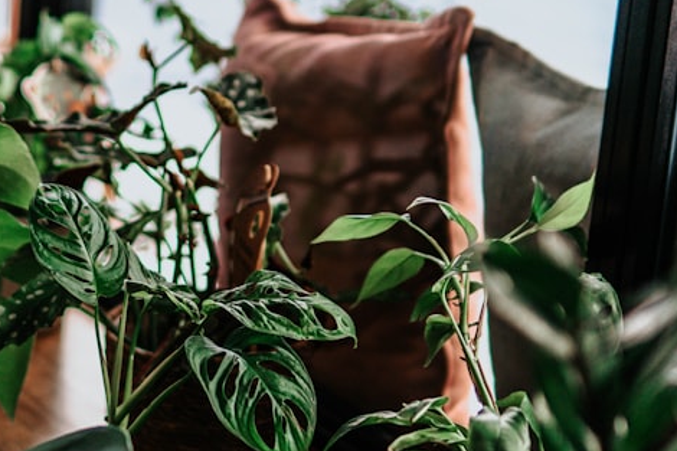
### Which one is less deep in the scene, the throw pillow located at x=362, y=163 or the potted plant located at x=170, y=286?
That would be the potted plant.

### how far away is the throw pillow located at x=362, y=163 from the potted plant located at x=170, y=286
Around 0.453 m.

